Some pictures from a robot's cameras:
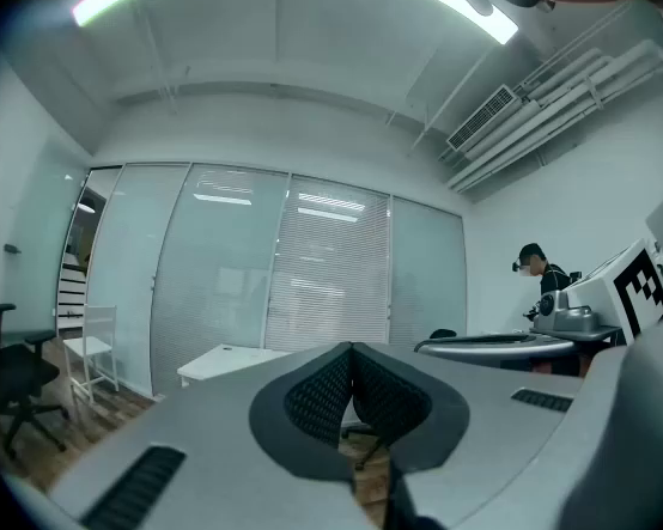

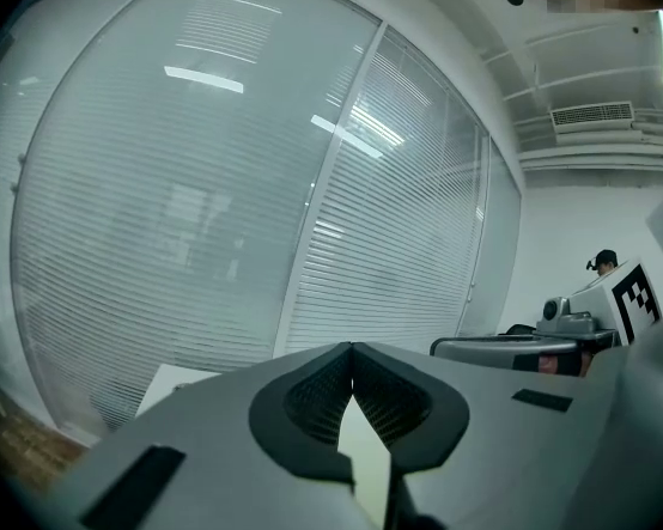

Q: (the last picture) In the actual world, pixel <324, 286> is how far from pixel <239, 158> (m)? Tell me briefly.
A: Around 0.44 m.
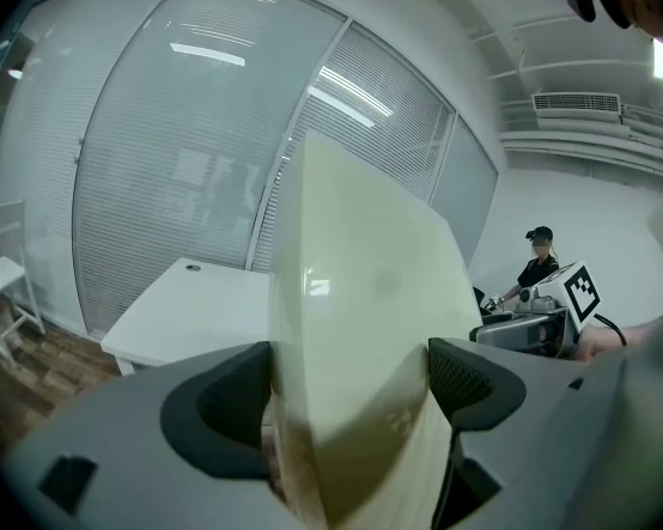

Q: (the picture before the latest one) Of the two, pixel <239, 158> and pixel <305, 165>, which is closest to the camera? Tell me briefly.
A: Pixel <239, 158> is the nearer one.
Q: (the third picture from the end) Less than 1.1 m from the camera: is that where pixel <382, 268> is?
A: no
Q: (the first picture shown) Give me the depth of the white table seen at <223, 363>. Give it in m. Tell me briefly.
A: I'd say 0.95 m.
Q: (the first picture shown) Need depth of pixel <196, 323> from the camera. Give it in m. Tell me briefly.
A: I'd estimate 1.30 m.
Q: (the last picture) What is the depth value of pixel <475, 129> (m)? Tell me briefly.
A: I'd say 1.10 m.
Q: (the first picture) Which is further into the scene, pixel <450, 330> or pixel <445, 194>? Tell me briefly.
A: Pixel <445, 194> is deeper.
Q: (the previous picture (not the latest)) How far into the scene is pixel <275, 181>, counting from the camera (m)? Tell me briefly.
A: Looks like 0.45 m.
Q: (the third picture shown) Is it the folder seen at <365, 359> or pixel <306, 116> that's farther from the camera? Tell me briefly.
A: Pixel <306, 116> lies farther out.
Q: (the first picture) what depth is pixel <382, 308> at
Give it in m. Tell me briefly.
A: 1.58 m from the camera.
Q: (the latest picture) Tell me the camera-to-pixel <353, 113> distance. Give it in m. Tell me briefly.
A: Close to 0.80 m.
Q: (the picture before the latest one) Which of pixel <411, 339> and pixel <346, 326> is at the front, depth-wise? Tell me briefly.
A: Pixel <346, 326> is the nearer one.
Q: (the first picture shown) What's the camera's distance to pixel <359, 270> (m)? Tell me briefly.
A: Close to 1.61 m.
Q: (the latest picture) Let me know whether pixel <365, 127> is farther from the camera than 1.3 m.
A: no
